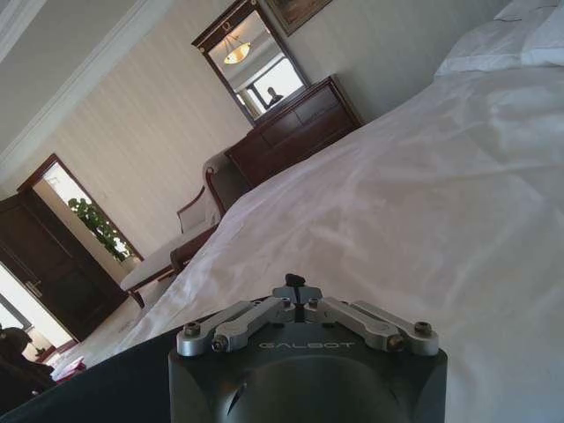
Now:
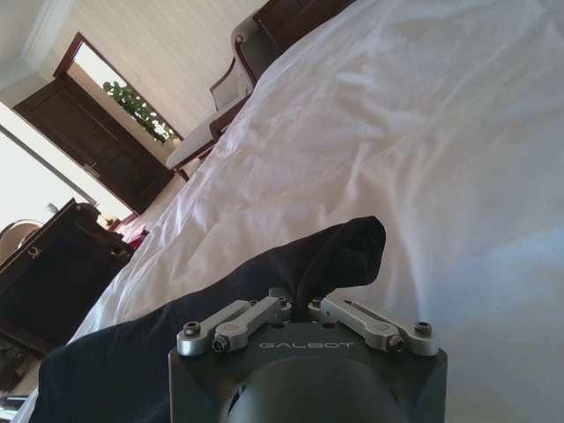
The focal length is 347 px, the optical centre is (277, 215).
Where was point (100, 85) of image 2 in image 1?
[66, 203]
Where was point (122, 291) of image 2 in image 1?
out of view
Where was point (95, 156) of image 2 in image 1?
[42, 273]
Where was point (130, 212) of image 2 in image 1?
[69, 338]
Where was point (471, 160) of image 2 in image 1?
out of view
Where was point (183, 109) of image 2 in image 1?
[147, 230]
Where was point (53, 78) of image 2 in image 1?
[16, 192]
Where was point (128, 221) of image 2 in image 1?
[64, 349]
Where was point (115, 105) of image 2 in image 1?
[77, 221]
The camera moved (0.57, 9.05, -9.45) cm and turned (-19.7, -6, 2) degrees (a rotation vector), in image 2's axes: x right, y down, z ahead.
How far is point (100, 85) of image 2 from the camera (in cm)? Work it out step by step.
In image 1: (66, 203)
Lens distortion: small
With the camera's turn undone = (66, 203) rotated by (19.7, 6, -2) degrees = (98, 89)
Parallax in y = 89 − 85 = 4 px, too small to triangulate
Depth by eye ≈ 498.4 cm
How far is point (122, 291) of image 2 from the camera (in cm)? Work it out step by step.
In image 1: out of view, so can't triangulate
Depth by eye ≈ 68.0 cm
